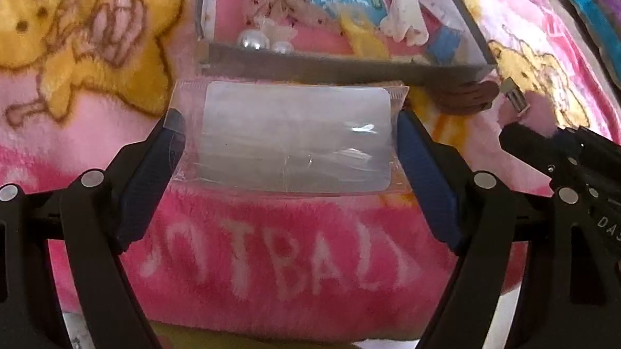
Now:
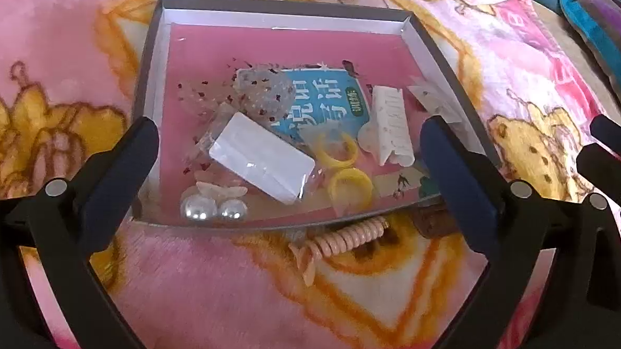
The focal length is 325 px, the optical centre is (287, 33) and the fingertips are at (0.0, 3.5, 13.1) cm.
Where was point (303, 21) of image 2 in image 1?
out of view
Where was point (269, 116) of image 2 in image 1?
out of view
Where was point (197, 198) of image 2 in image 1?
[255, 31]
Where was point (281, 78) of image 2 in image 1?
out of view
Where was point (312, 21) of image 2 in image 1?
out of view
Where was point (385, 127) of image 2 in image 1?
[402, 10]
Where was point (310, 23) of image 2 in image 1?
out of view
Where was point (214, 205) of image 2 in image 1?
[268, 41]
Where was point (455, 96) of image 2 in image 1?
[458, 12]
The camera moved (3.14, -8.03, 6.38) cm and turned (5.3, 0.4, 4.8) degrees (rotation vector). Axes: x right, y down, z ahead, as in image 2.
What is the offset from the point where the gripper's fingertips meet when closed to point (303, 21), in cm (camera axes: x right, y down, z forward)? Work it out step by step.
Match in image 1: out of view, so can't triangulate
Estimated depth ≈ 36.9 cm
Right of the camera = (x - centre x) * depth / focal length = (303 - 287) * 36.9 / 325 = 1.8 cm
Down from the camera = (y - centre y) * depth / focal length = (21 - 33) * 36.9 / 325 = -1.4 cm
Offset = (right, down, depth) - fingertips = (1.8, -1.4, 36.9) - (0.0, 3.5, 13.1) = (1.8, -4.9, 23.8) cm
Between the fingers? no
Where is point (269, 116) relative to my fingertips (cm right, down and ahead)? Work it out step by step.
Match in image 1: out of view, so can't triangulate
Estimated depth ≈ 25.0 cm
Right of the camera ≈ -1.4 cm
Down from the camera ≈ 6.6 cm
Offset = (right, down, depth) - fingertips = (-1.4, 6.6, 25.0) - (0.0, 3.5, 13.1) = (-1.4, 3.1, 11.9) cm
Between the fingers? no
